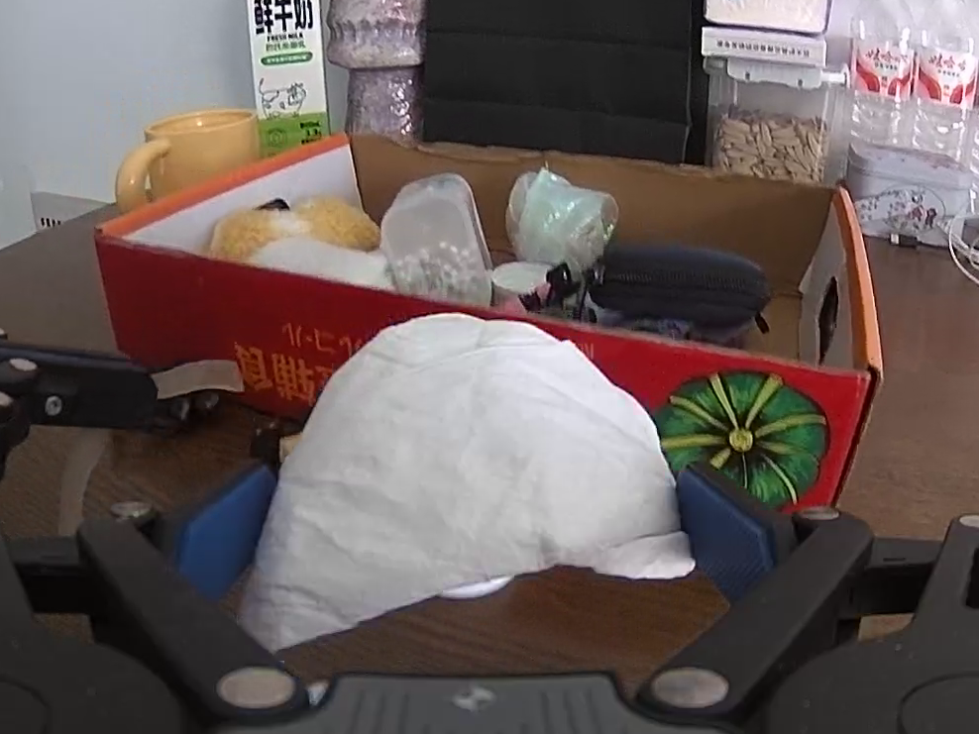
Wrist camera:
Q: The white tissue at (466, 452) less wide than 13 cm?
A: Yep
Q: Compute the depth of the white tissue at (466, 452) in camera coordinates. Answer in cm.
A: The depth is 12.4 cm.
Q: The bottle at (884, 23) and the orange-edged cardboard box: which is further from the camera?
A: The bottle is further.
